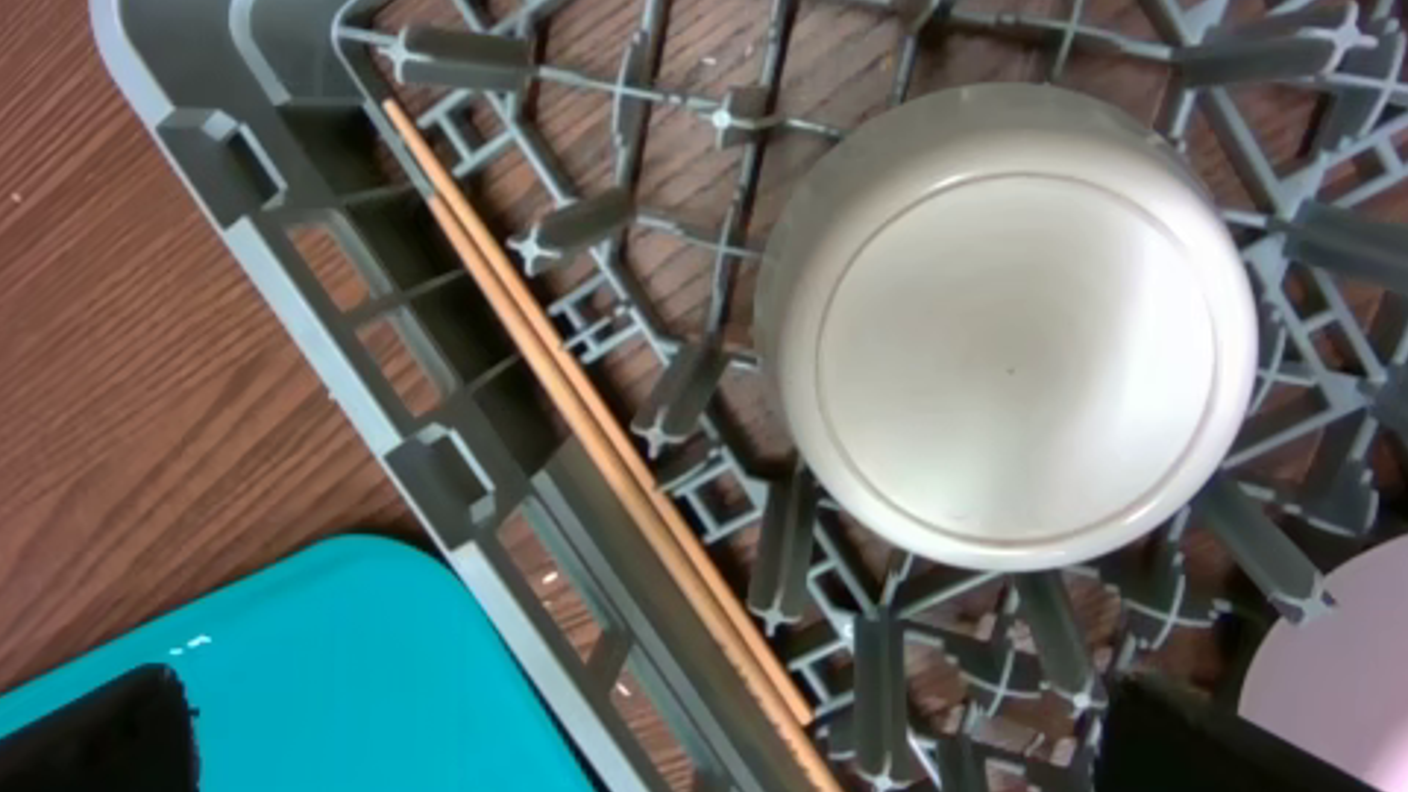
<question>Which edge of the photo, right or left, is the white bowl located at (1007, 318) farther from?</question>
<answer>left</answer>
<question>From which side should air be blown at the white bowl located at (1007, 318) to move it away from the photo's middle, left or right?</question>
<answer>left</answer>
